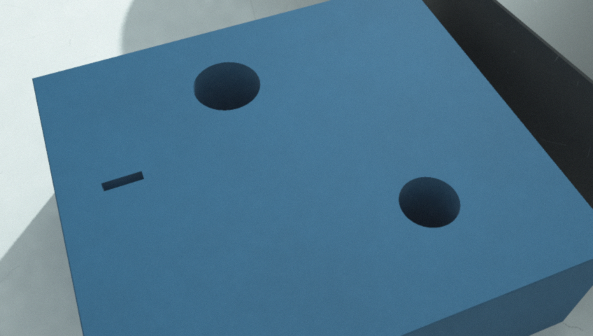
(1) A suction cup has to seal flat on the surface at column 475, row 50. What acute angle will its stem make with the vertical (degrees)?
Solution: 90°
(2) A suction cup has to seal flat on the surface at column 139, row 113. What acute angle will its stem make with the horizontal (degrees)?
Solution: 90°
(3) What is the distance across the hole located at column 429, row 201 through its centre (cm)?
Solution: 2cm
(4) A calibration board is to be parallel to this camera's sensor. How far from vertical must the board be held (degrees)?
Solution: 53°
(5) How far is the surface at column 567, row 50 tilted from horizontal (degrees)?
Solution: 0°
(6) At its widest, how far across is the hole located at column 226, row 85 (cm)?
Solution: 3cm
